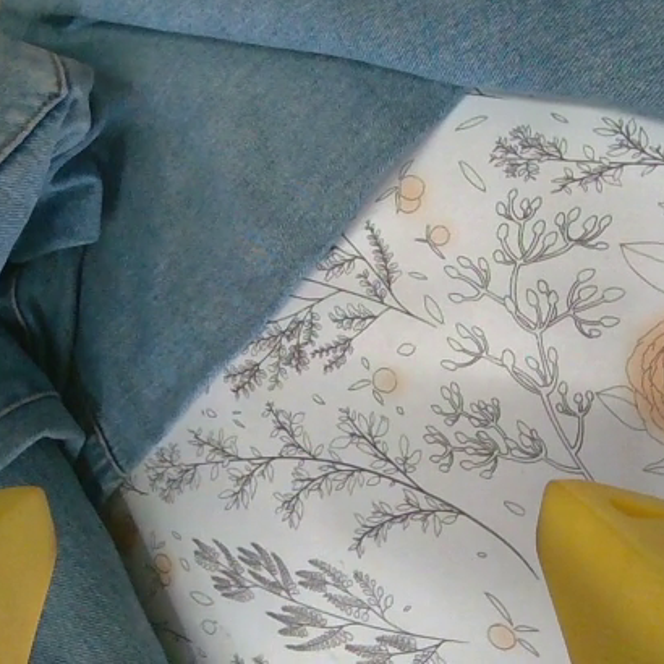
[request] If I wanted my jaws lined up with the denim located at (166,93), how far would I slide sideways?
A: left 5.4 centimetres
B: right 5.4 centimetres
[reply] A: left 5.4 centimetres
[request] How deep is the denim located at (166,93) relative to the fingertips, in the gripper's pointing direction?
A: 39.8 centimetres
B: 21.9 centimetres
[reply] B: 21.9 centimetres
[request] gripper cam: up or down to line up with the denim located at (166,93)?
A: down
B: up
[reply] B: up
